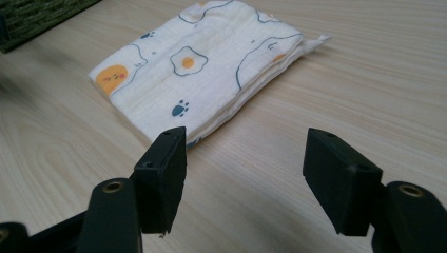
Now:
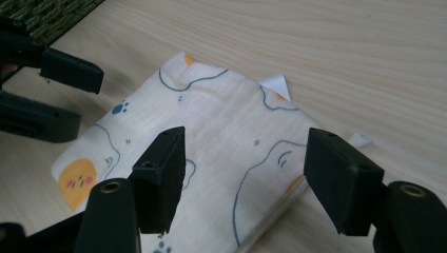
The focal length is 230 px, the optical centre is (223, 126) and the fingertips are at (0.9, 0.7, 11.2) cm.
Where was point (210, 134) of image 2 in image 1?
[219, 41]
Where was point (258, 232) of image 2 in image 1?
[256, 83]
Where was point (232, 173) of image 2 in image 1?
[235, 58]
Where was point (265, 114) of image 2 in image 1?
[258, 26]
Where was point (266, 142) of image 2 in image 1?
[259, 39]
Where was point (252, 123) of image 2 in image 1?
[249, 32]
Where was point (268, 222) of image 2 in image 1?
[261, 80]
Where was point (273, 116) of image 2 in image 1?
[264, 26]
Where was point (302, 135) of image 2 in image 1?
[284, 32]
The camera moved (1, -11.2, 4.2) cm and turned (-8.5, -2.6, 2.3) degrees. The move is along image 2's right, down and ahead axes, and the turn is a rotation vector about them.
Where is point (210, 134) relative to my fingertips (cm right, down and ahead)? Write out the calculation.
Match in image 1: (219, 41)
Lens distortion: small
Without the rotation = (219, 41) rotated by (8.5, 2.6, -2.3) degrees = (225, 0)
Disparity in y = 0 - 134 = -134 px
Pixels from centre = 0 - 126 = -126 px
Depth = (focal length * move down - pixels from centre * move ahead) / disparity = (230 * (-11.2) - (-126) * 4.2) / (-134) = (-2576 - (-529.2)) / (-134) = -2046.8 / (-134) = 15.3 cm
Right of the camera = (x - centre x) * depth / focal length = (210 - 223) * 15.3 / 230 = -0.9 cm
Down from the camera = (y - centre y) * depth / focal length = (134 - 126) * 15.3 / 230 = 0.5 cm
Offset = (right, down, depth) - fingertips = (-0.9, 0.5, 15.3) - (0.9, 0.7, 11.2) = (-1.8, -0.2, 4.1) cm
If I closed now, would that point be between the fingertips? no
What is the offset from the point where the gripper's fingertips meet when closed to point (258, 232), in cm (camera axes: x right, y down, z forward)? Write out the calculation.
Match in image 1: (256, 83)
Lens distortion: small
Without the rotation = (256, 83) rotated by (8.5, 2.6, -2.3) degrees = (266, 44)
Disparity in y = 44 - 232 = -188 px
Pixels from centre = 44 - 126 = -82 px
Depth = (focal length * move down - pixels from centre * move ahead) / disparity = (230 * (-11.2) - (-82) * 4.2) / (-188) = (-2576 - (-344.4)) / (-188) = -2231.6 / (-188) = 11.9 cm
Right of the camera = (x - centre x) * depth / focal length = (258 - 223) * 11.9 / 230 = 1.8 cm
Down from the camera = (y - centre y) * depth / focal length = (232 - 126) * 11.9 / 230 = 5.5 cm
Offset = (right, down, depth) - fingertips = (1.8, 5.5, 11.9) - (0.9, 0.7, 11.2) = (0.9, 4.8, 0.7) cm
If I closed now, would that point be between the fingertips? no
